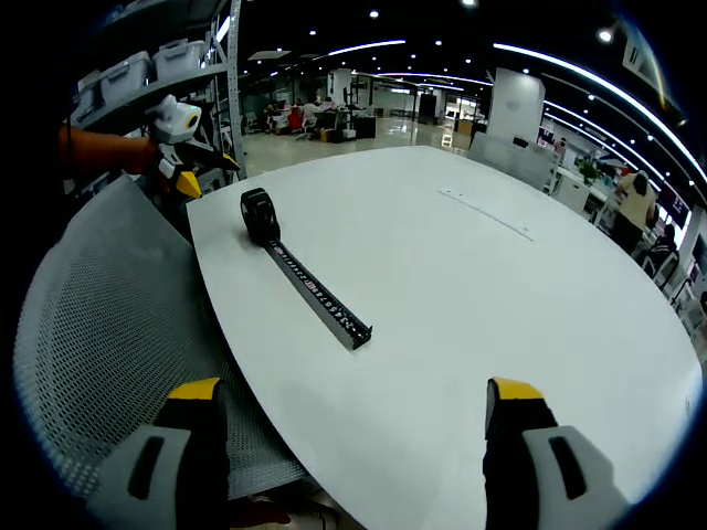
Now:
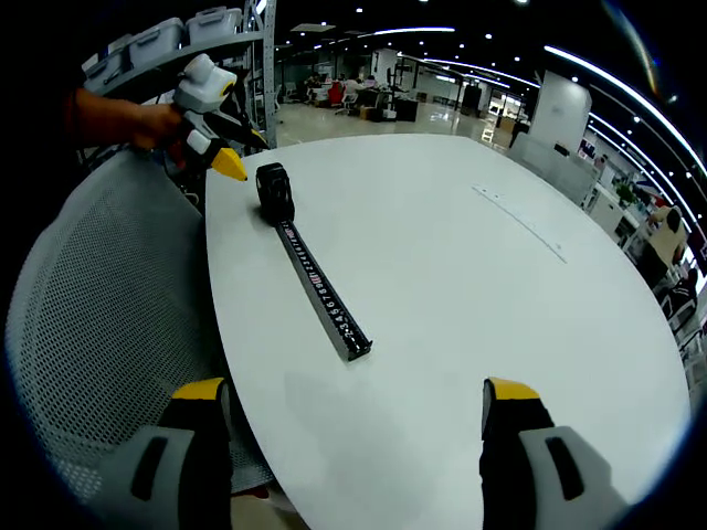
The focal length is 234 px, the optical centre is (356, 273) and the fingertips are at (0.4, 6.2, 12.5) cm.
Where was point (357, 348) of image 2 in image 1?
[359, 336]
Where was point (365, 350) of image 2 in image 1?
[366, 337]
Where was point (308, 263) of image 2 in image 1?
[301, 273]
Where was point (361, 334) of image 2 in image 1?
[361, 323]
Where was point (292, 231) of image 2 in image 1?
[280, 248]
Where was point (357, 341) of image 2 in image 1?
[358, 330]
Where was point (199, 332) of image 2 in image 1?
[206, 344]
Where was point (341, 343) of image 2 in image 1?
[344, 334]
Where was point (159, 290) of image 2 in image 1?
[165, 307]
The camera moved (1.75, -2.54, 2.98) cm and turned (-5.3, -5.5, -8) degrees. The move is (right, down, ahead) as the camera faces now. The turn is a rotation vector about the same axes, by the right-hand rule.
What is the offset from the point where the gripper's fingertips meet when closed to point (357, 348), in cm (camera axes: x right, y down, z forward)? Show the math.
In image 1: (359, 336)
Lens distortion: small
Without the rotation = (359, 336) rotated by (5.3, 5.5, 8) degrees = (374, 315)
Shift in y = 315 - 348 = -33 px
Pixels from centre = 315 - 273 = 42 px
Depth = (focal length × move down - pixels from centre × move ahead) / shift = (234 × (-2.54) - 42 × 2.98) / (-33) = (-594.36 - 125.16) / (-33) = -719.52 / (-33) = 21.8 cm
Right of the camera ≈ 0.0 cm
Down from the camera ≈ 7.2 cm
Offset = (right, down, depth) - fingertips = (0.0, 7.2, 21.8) - (0.4, 6.2, 12.5) = (-0.4, 1.0, 9.3) cm
If I closed now, would that point be between the fingertips? no
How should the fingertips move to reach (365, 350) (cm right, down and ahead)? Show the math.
In image 1: (366, 337)
Lens distortion: small
Without the rotation = (366, 337) rotated by (5.3, 5.5, 8) degrees = (381, 317)
Shift in y = 317 - 350 = -33 px
Pixels from centre = 317 - 273 = 44 px
Depth = (focal length × move down - pixels from centre × move ahead) / shift = (234 × (-2.54) - 44 × 2.98) / (-33) = (-594.36 - 131.12) / (-33) = -725.48 / (-33) = 22.0 cm
Right of the camera ≈ 0.8 cm
Down from the camera ≈ 7.6 cm
Offset = (right, down, depth) - fingertips = (0.8, 7.6, 22.0) - (0.4, 6.2, 12.5) = (0.4, 1.4, 9.5) cm
If I closed now, would that point be between the fingertips? no
